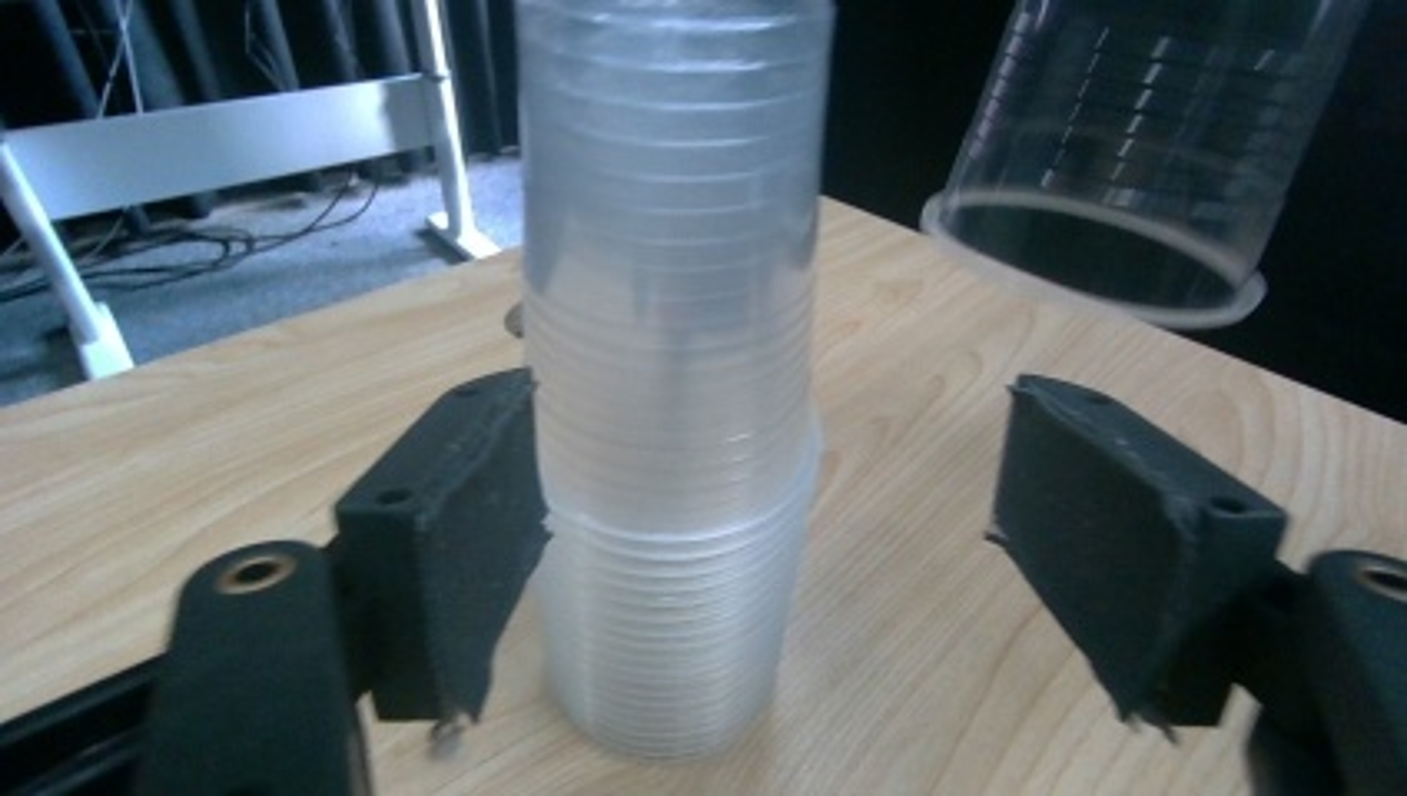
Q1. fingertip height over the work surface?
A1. 12.5cm.

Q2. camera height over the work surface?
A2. 19.7cm.

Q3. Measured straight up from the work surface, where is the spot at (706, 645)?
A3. 5.3cm.

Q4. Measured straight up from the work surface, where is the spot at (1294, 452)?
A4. 0.0cm.

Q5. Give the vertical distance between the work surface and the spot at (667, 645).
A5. 5.4cm.

